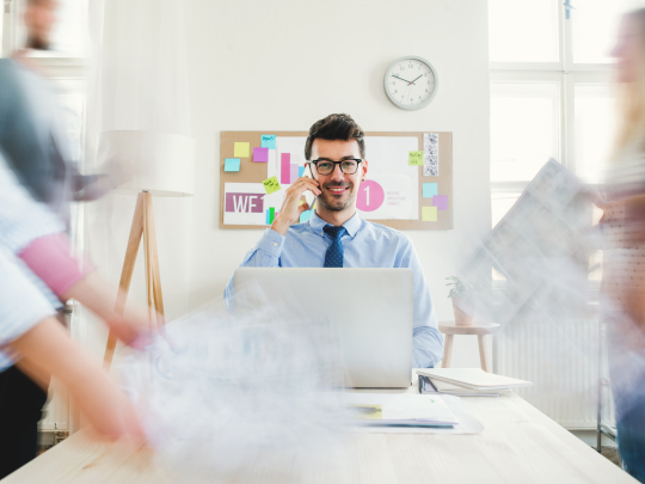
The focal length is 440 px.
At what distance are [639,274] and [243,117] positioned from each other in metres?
2.51

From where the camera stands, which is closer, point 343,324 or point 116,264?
point 343,324

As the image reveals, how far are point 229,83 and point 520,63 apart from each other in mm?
1834

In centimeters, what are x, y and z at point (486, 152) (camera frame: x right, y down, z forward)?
(101, -55, 268)

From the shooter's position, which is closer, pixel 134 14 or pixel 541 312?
pixel 541 312

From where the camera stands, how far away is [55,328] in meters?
0.44

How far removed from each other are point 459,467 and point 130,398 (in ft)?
1.42

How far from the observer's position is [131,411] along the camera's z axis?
445mm

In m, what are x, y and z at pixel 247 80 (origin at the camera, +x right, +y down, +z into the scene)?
(-0.46, -1.00, 2.75)

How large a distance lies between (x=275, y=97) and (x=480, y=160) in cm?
132

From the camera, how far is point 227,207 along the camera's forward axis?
2.72 meters

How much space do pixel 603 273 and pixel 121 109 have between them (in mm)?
2448

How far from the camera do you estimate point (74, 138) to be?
6.80ft

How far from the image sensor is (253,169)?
8.93ft

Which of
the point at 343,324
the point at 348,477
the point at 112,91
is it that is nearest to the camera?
the point at 348,477

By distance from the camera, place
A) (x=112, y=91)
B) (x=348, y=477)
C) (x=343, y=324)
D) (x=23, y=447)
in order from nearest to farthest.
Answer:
(x=348, y=477), (x=343, y=324), (x=23, y=447), (x=112, y=91)

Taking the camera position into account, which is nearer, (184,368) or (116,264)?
(184,368)

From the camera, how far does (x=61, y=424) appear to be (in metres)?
2.62

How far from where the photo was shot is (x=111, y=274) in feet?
7.91

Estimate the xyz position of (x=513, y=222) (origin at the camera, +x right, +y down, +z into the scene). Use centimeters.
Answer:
(25, -2, 57)

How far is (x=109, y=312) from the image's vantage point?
683mm

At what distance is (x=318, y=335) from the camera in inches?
30.0

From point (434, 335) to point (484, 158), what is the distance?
1670 mm
